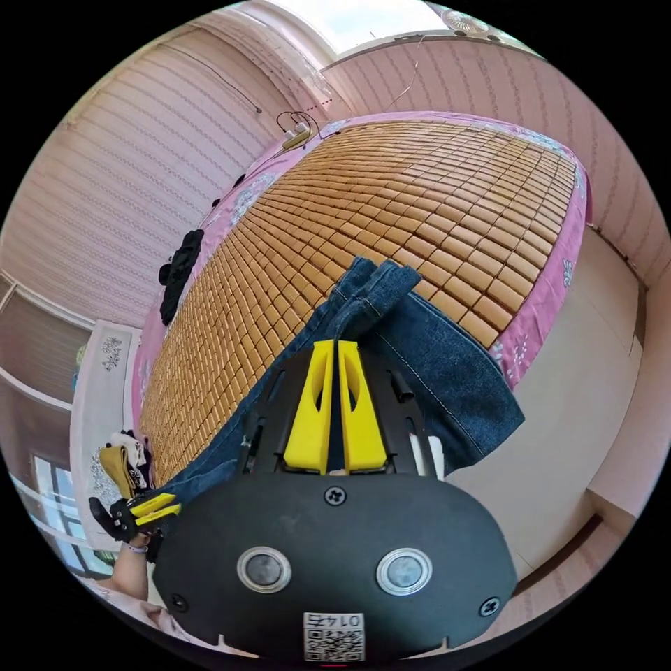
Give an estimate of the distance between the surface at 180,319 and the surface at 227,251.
36cm
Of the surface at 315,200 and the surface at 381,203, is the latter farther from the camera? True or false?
false
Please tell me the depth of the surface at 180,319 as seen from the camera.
67cm
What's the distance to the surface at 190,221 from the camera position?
116cm
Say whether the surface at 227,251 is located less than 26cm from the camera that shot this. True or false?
false
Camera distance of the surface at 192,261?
81cm
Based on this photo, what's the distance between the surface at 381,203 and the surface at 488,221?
18cm
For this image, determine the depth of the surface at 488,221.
18cm
